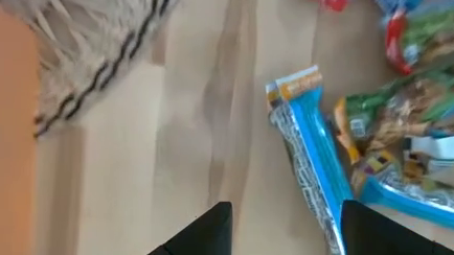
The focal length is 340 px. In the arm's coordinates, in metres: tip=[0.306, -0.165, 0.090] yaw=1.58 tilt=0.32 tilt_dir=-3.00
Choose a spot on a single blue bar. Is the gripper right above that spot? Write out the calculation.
Single blue bar: at (311, 174)
Going straight down, the gripper lands at: (286, 184)
Offset right in the picture ≈ 0.013 m
Offset up in the picture ≈ 0.008 m
Picture right, in the arm's axes = (cos(yaw), sin(yaw)) = (cos(1.58), sin(1.58)) = (-0.009, 1.000)
Picture up, in the arm's axes = (-sin(yaw), cos(yaw)) = (-1.000, -0.009)
Move = offset right × picture right + offset up × picture up = 0.013 × (-0.009, 1.000) + 0.008 × (-1.000, -0.009) = (-0.008, 0.013) m
Target = tip + move = (0.306, -0.165) + (-0.008, 0.013) = (0.298, -0.152) m
Length of the move = √((-0.008)² + 0.013²) = 0.015 m
Lined up (within 0.02 m)? 0.015 < 0.02, so yes
